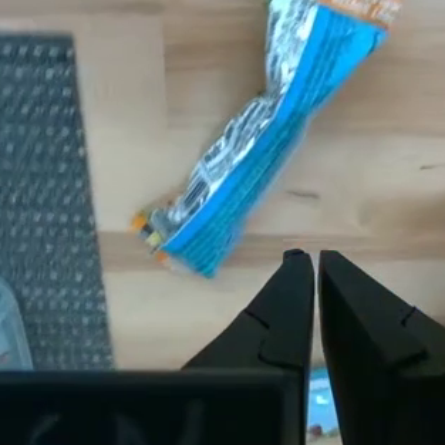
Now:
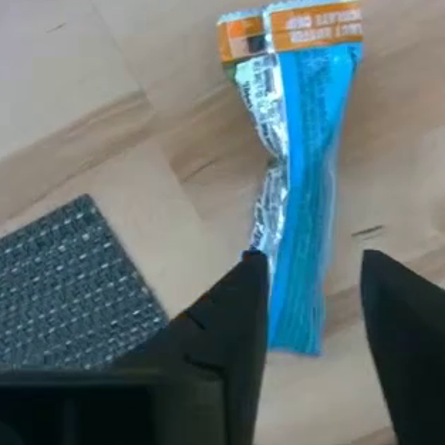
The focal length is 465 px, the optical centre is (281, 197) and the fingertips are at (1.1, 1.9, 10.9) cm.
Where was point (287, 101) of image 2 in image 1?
[306, 47]
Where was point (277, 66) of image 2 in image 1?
[313, 13]
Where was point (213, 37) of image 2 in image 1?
out of view
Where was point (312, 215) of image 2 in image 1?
[274, 155]
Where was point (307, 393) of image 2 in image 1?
[181, 308]
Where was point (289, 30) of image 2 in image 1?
out of view
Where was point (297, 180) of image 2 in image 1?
[280, 118]
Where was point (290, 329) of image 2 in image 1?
[202, 244]
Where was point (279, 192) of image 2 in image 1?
[260, 120]
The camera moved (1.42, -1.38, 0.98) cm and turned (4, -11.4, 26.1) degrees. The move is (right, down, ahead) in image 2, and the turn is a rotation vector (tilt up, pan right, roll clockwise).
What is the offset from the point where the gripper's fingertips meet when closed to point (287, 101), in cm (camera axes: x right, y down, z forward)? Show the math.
Match in image 1: (306, 47)
Lens distortion: small
Without the rotation = (306, 47) rotated by (-4, 11.4, -26.1) degrees = (334, 63)
Disparity in x = 334 - 287 = 47 px
Pixels from centre = 334 - 281 = 53 px
Depth = (focal length · move right - pixels from centre · move ahead) / disparity = (465 · 1.42 - 53 · 0.98) / 47 = (660.3 - 51.94) / 47 = 608.36 / 47 = 12.9 cm
Right of the camera = (x - centre x) · depth / focal length = (287 - 281) · 12.9 / 465 = 0.2 cm
Down from the camera = (y - centre y) · depth / focal length = (101 - 197) · 12.9 / 465 = -2.7 cm
From the fingertips = (right, down, depth) - fingertips = (0.2, -2.7, 12.9) - (1.1, 1.9, 10.9) = (-0.9, -4.6, 2.0) cm
Between the fingers? no
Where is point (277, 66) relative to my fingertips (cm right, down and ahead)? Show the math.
Match in image 1: (313, 13)
Lens distortion: small
Without the rotation = (313, 13) rotated by (-4, 11.4, -26.1) degrees = (326, 30)
Disparity in x = 326 - 277 = 49 px
Pixels from centre = 326 - 281 = 45 px
Depth = (focal length · move right - pixels from centre · move ahead) / disparity = (465 · 1.42 - 45 · 0.98) / 49 = (660.3 - 44.1) / 49 = 616.2 / 49 = 12.6 cm
Right of the camera = (x - centre x) · depth / focal length = (277 - 281) · 12.6 / 465 = -0.1 cm
Down from the camera = (y - centre y) · depth / focal length = (66 - 197) · 12.6 / 465 = -3.5 cm
From the fingertips = (right, down, depth) - fingertips = (-0.1, -3.5, 12.6) - (1.1, 1.9, 10.9) = (-1.2, -5.4, 1.7) cm
Between the fingers? no
